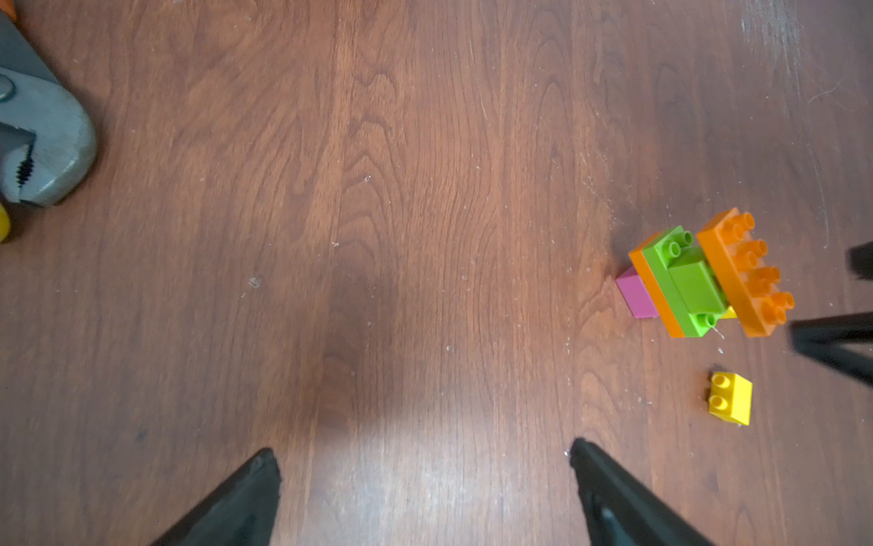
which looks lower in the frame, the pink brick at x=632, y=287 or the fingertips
The fingertips
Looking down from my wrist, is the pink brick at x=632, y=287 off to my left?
Nope
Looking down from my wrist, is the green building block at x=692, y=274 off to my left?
Nope
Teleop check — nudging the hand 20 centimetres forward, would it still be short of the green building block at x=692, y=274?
Nope
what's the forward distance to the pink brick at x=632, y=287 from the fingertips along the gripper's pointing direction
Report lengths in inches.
5.5 inches
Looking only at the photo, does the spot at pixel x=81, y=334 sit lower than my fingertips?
Nope
